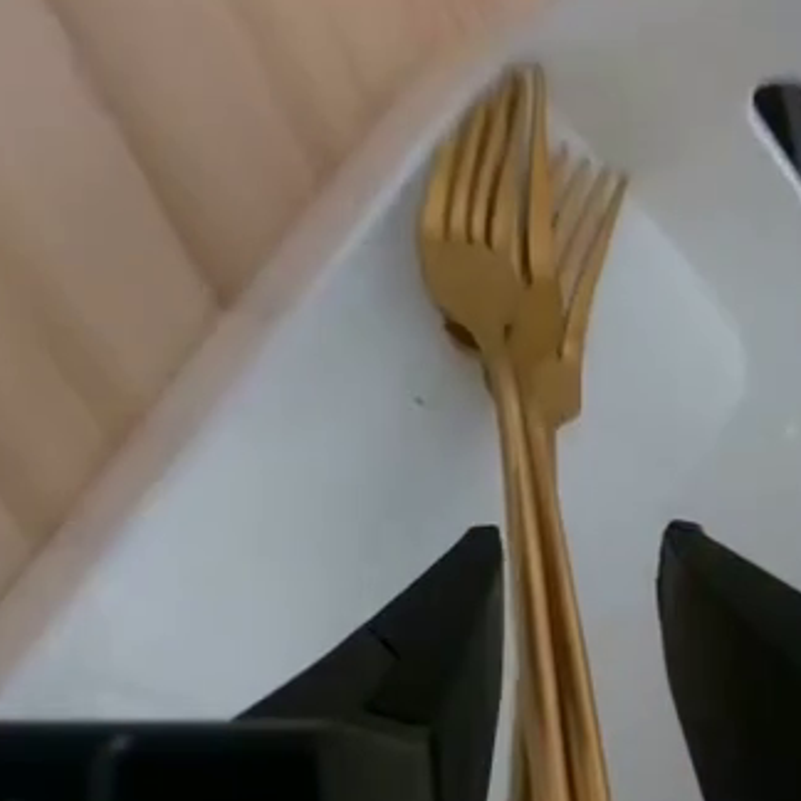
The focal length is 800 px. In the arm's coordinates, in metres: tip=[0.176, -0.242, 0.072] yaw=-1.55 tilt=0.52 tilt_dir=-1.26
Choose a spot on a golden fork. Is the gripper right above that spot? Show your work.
Golden fork: pixel (473, 248)
Spot straight below the gripper: (391, 436)
Error right in the image ~ 0.014 m
Error up in the image ~ 0.040 m
Image right, in the arm's axes = (cos(yaw), sin(yaw)) = (cos(-1.55), sin(-1.55)) = (0.021, -1.000)
Image up, in the arm's axes = (-sin(yaw), cos(yaw)) = (1.000, 0.021)
Move = error right * image right + error up * image up = 0.014 * (0.021, -1.000) + 0.040 * (1.000, 0.021) = (0.040, -0.013) m
New position = tip + move = (0.176, -0.242) + (0.040, -0.013) = (0.216, -0.255) m
Distance to move = sqrt(0.040**2 + (-0.013)**2) = 0.042 m
Lined up (within 0.02 m)? 0.042 >= 0.02, so no
